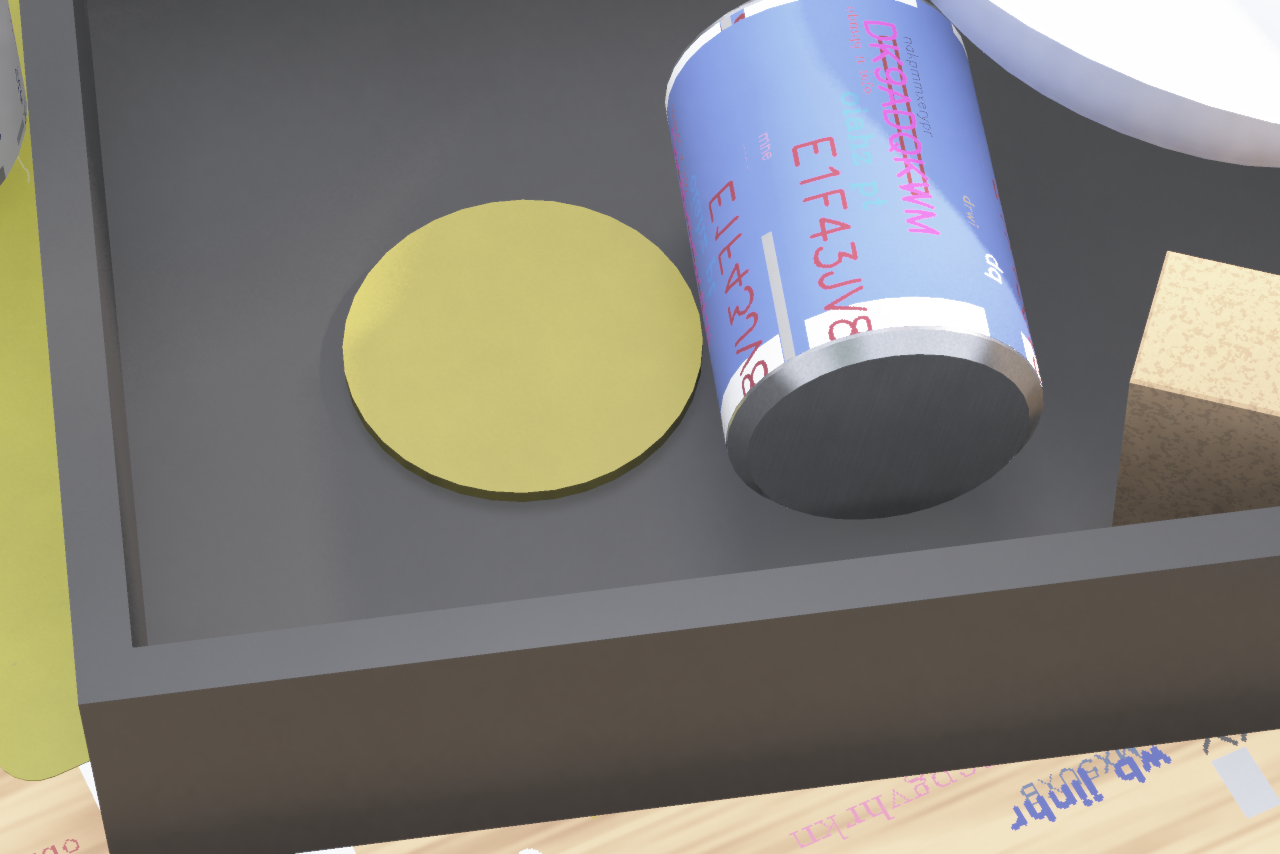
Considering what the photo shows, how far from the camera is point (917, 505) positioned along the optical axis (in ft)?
3.721

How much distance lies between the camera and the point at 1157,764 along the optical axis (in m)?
1.106

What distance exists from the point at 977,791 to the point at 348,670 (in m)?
0.158

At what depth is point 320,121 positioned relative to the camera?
3.974 feet

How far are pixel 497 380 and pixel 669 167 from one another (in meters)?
0.079

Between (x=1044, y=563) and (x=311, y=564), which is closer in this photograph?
(x=1044, y=563)

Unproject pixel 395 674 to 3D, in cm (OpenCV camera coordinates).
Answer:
(-5.3, 5.3, 103.8)

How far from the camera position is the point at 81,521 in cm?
105.7

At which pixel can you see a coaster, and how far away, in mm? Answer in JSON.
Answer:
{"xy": [522, 350], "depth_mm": 1166}

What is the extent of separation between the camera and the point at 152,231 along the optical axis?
119.2cm

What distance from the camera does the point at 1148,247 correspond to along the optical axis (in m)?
1.186

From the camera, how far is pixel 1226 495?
3.617 feet

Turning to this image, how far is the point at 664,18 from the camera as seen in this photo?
1.229 m

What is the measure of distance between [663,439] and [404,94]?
0.126m

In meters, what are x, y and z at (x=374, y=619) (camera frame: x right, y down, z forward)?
(-0.057, 0.042, 1.042)

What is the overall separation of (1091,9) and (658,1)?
0.113 m
